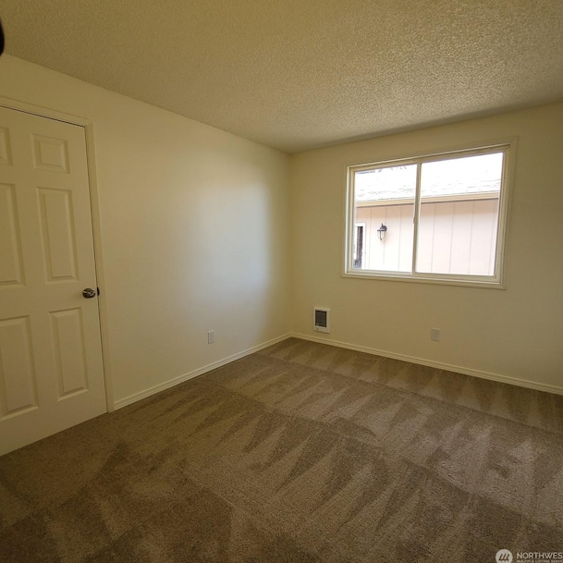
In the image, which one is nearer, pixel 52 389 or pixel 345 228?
pixel 52 389

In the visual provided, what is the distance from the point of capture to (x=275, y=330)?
410 centimetres

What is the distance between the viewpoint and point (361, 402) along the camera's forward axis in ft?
8.43

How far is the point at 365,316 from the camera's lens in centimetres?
371

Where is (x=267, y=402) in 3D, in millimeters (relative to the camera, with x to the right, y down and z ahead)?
(-116, 1025, 2556)

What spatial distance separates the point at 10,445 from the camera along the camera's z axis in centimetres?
197

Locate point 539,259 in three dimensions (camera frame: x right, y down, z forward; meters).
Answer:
(2.29, -0.20, 2.67)

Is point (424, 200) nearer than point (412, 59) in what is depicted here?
No

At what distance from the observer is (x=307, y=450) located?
6.47ft

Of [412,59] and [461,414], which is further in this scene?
[461,414]

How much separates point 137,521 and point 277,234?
10.4 ft

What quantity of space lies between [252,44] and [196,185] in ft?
4.64

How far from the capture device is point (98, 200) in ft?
7.42

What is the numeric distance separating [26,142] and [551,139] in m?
3.96

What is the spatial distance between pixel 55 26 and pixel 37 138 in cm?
67

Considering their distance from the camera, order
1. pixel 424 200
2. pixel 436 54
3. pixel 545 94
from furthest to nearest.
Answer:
pixel 424 200, pixel 545 94, pixel 436 54

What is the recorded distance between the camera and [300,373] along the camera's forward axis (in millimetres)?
3125

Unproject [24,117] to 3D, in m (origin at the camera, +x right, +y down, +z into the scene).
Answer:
(-1.61, -1.03, 1.91)

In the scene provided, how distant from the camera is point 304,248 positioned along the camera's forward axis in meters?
4.14

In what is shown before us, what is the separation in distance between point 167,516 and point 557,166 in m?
3.75

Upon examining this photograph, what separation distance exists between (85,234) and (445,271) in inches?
131

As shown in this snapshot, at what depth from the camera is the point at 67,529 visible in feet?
4.75

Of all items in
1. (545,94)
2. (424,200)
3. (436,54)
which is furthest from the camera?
(424,200)
